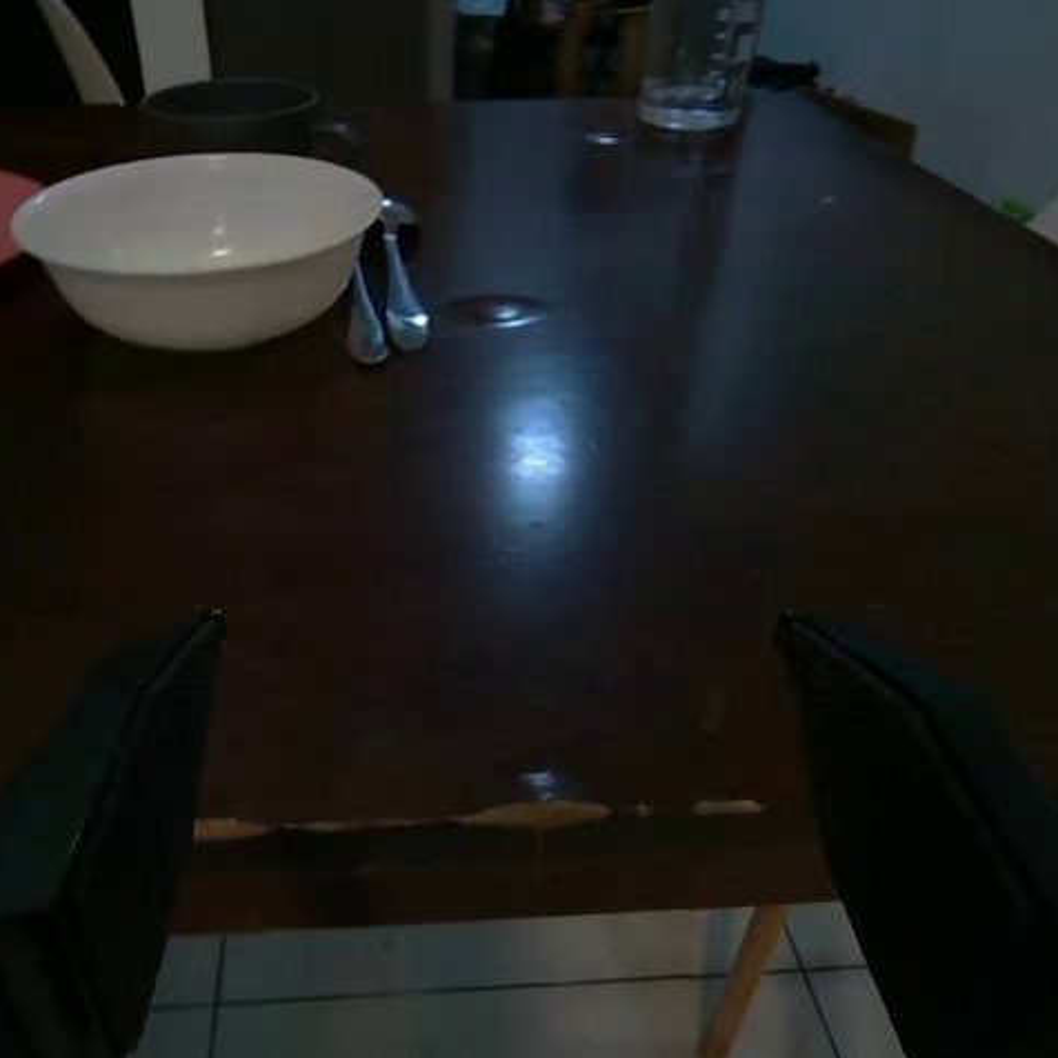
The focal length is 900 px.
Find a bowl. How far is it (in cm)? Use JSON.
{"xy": [198, 238], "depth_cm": 43.7}
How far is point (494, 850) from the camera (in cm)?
18.9
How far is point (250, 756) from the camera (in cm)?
20.4
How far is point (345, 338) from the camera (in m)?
0.39
